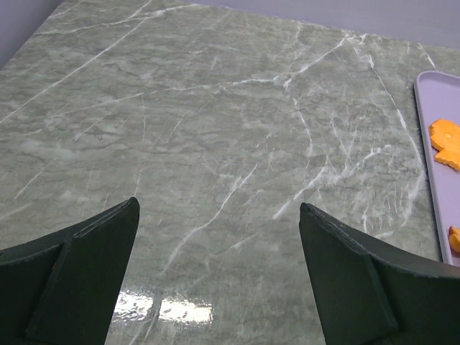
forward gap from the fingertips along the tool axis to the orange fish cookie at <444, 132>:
0.15 m
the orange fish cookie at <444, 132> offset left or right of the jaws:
0.24 m to the right
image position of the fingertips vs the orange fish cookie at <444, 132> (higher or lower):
lower
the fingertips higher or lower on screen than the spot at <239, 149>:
lower
